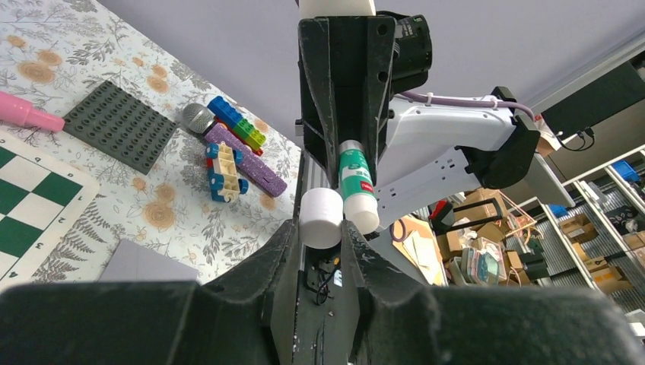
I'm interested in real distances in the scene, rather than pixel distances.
The distance from pixel (487,183) to pixel (278,334) is 504 millimeters.
The difference in camera distance, pixel (303,168) minus pixel (46,25), is 297 millimeters.
Pixel (487,183) sits 496 millimeters from the camera.
